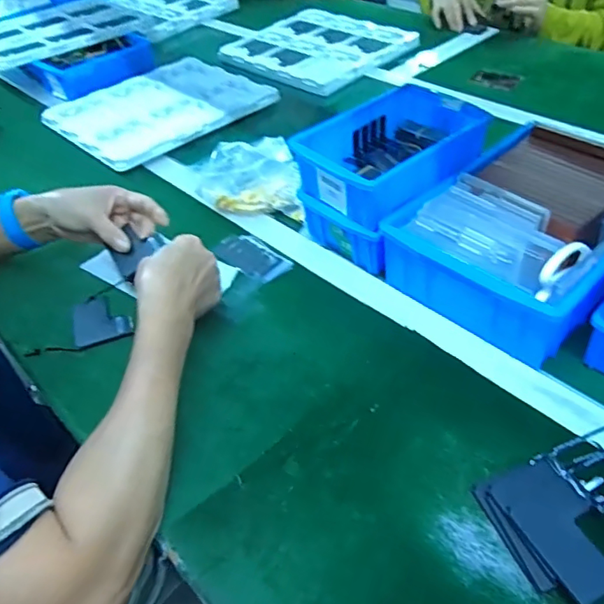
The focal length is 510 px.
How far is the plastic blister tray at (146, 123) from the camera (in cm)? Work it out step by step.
Opposite edges: (42, 121), (279, 96)
Real size: about 42.1 cm
Size in pixels = sqrt((279 - 42)^2 + (121 - 96)^2) = 238 px
Distance from the camera = focal length * real size / size in pixels = 510 * 42.1 / 238 = 90.2 cm
